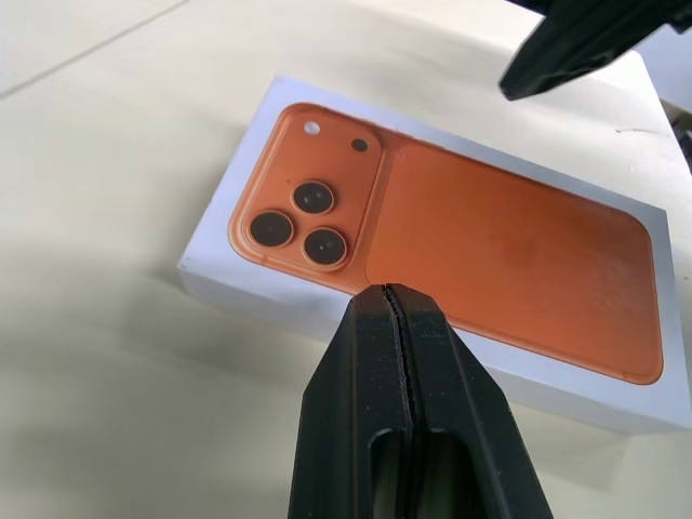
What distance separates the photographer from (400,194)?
157 millimetres

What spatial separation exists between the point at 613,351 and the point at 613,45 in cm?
11.1

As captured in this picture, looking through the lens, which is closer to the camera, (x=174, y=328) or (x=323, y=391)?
(x=323, y=391)

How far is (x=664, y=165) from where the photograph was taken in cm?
31.6

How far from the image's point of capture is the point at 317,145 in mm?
160

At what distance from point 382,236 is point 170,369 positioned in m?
0.08

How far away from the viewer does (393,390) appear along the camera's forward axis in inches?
2.38

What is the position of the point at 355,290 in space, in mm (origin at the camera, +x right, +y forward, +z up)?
(3, 142, -10)

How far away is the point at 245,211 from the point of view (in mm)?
141

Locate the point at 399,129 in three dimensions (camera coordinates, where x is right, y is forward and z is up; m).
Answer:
(0.021, 0.173, 0.053)

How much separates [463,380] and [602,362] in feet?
0.32

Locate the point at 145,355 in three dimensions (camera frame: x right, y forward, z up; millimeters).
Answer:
(-67, 140, -32)

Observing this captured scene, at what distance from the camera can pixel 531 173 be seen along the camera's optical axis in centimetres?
17.2

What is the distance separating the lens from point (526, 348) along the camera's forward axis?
0.432 ft

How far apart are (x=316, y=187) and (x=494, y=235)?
0.216 ft

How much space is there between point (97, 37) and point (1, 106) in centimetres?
7.9

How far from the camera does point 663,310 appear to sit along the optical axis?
5.95 inches

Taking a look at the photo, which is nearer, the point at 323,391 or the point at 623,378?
the point at 323,391

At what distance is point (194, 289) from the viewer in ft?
0.48

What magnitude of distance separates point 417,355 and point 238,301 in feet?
0.29
